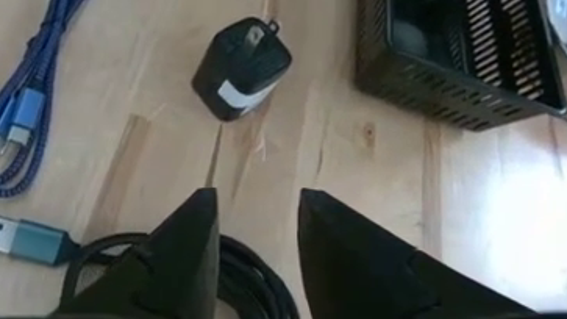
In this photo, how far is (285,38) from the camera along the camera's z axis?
0.30 m

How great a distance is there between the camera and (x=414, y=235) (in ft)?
0.91

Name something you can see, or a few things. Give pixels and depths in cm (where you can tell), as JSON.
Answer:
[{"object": "small dark charger", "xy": [242, 69], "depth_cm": 22.8}, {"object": "purple cable", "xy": [35, 85]}, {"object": "black coiled cable", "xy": [246, 304]}]

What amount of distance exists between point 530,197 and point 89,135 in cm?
26.1

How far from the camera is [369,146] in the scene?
0.954 ft

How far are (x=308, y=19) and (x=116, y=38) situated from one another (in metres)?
0.12

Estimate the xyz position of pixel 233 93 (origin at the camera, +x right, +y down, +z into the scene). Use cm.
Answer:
(-2.4, -3.1, 23.6)

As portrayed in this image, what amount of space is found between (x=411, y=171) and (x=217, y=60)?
0.429 ft

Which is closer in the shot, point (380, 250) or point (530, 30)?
point (380, 250)

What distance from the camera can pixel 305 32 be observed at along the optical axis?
1.008 feet

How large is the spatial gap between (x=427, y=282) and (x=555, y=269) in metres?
0.28

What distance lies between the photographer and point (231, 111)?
247 mm

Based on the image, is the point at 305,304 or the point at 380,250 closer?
the point at 380,250

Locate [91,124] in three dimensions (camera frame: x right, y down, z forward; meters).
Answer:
(-0.088, -0.016, 0.223)

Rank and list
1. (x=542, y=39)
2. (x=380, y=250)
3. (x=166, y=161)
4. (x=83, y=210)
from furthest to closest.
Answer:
(x=542, y=39)
(x=166, y=161)
(x=83, y=210)
(x=380, y=250)

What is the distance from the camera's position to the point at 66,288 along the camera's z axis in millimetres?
187

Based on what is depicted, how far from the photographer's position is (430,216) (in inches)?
11.36

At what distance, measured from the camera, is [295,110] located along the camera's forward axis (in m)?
0.28
